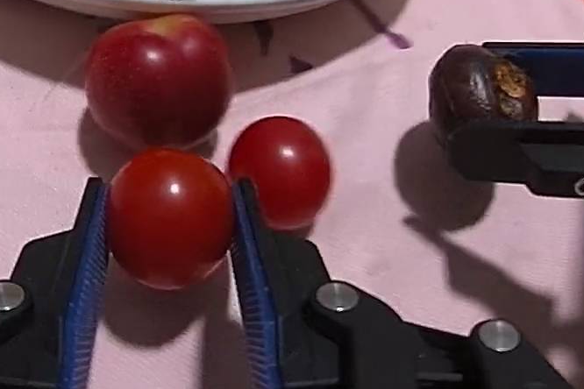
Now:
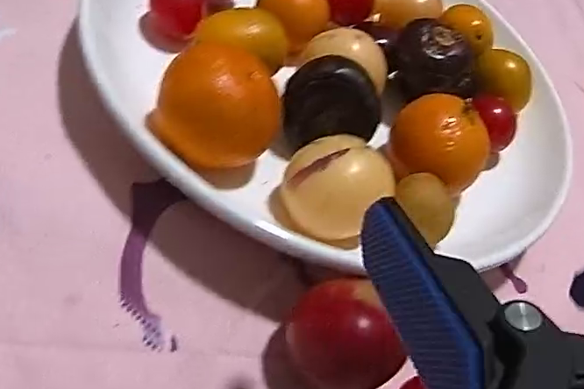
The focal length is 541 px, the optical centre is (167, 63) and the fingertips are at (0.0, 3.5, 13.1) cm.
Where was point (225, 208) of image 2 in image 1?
out of view
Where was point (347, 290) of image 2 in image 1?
[137, 27]
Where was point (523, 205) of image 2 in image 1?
out of view
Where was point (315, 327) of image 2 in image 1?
[103, 71]
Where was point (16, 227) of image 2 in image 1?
out of view
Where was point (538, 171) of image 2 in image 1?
out of view
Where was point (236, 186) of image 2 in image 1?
out of view
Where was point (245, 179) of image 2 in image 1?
out of view
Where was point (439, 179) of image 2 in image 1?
out of view
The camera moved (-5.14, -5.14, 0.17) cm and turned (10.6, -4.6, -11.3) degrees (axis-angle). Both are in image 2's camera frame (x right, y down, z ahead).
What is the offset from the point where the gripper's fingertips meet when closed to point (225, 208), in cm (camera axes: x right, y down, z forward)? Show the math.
Same point in image 1: out of view, so can't triangulate
Estimated depth ~ 16.1 cm
Right of the camera ~ 1.8 cm
Down from the camera ~ 4.5 cm
From the fingertips = (right, down, depth) - fingertips = (1.8, 4.5, 16.1) - (0.0, 3.5, 13.1) = (1.8, 1.0, 3.0) cm
Is that point where the fingertips would close? no
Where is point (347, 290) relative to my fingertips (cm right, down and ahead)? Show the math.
Same point in image 1: (137, 27)
Lens distortion: too large to triangulate
Estimated depth ~ 14.5 cm
Right of the camera ~ 5.4 cm
Down from the camera ~ 6.8 cm
From the fingertips = (right, down, depth) - fingertips = (5.4, 6.8, 14.5) - (0.0, 3.5, 13.1) = (5.4, 3.3, 1.4) cm
Is that point where the fingertips would close? no
